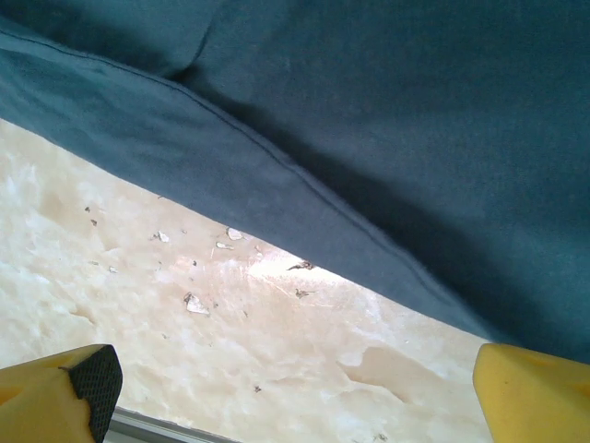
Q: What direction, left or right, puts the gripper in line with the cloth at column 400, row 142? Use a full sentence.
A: The side of the gripper that the cloth at column 400, row 142 is on is the right.
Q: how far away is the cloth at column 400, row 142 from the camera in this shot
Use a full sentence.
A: The depth of the cloth at column 400, row 142 is 0.131 m.
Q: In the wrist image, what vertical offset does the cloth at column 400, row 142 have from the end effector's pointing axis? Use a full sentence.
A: To line the gripper up with the cloth at column 400, row 142 in its own frame, it must move 0.042 m up.
